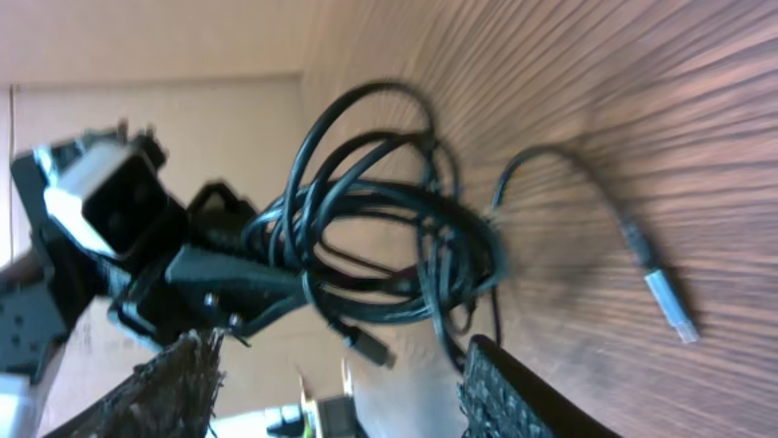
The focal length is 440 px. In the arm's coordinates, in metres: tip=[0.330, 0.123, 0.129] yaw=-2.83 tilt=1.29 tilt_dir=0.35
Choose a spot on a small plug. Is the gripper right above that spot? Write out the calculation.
Small plug: pixel (668, 302)
Spot straight below the gripper: right of the image
Gap right in the image ~ -0.028 m
Gap up in the image ~ -0.041 m
Image right, in the arm's axes = (cos(yaw), sin(yaw)) = (cos(-2.83), sin(-2.83)) = (-0.952, -0.307)
Image up, in the arm's axes = (-sin(yaw), cos(yaw)) = (0.307, -0.952)
Move = gap right * image right + gap up * image up = -0.028 * (-0.952, -0.307) + (-0.041) * (0.307, -0.952) = (0.014, 0.048) m
New position = tip + move = (0.330, 0.123) + (0.014, 0.048) = (0.344, 0.171) m
Length of the move = sqrt(0.014**2 + 0.048**2) = 0.050 m
Lined up (within 0.02 m)? 0.050 >= 0.02, so no
